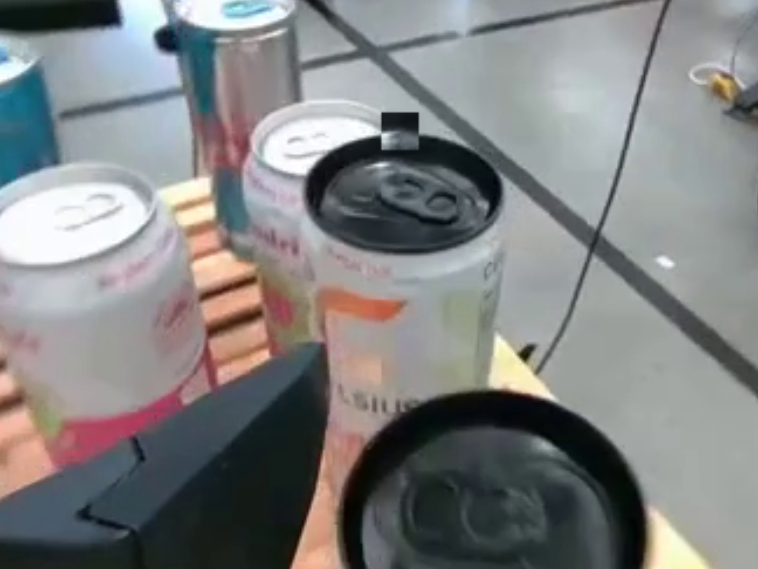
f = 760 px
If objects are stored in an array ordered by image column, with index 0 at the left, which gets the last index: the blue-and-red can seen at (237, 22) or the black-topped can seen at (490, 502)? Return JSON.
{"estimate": "the black-topped can"}
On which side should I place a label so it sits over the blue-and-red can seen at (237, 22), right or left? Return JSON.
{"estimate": "left"}
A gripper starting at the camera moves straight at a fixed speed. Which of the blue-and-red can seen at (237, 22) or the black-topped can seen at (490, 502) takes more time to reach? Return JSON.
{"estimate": "the blue-and-red can"}
